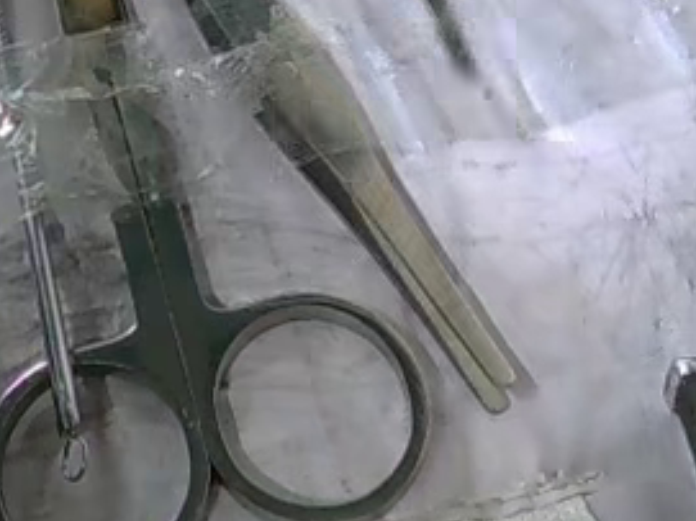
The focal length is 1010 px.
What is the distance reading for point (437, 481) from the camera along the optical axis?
100 millimetres

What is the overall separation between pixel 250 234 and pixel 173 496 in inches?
1.34

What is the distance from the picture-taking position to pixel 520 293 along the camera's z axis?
11.4 centimetres

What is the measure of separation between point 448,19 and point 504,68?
1.2 centimetres

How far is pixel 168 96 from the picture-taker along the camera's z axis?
5.20 inches

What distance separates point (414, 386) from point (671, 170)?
0.043 metres

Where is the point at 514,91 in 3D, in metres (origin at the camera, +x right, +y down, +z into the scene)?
(0.021, -0.021, 0.133)

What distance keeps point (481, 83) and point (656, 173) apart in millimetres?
25

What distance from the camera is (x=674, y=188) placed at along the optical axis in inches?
4.85

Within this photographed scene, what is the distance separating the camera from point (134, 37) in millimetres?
139

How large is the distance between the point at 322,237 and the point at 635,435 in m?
0.040

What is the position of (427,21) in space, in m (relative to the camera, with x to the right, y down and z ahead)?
(0.010, -0.032, 0.142)

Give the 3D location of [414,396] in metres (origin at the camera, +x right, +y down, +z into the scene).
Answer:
(0.007, 0.014, 0.105)

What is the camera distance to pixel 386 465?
101 mm

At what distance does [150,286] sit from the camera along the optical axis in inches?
4.44

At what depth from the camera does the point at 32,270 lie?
11.4cm

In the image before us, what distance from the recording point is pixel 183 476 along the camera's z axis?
99mm
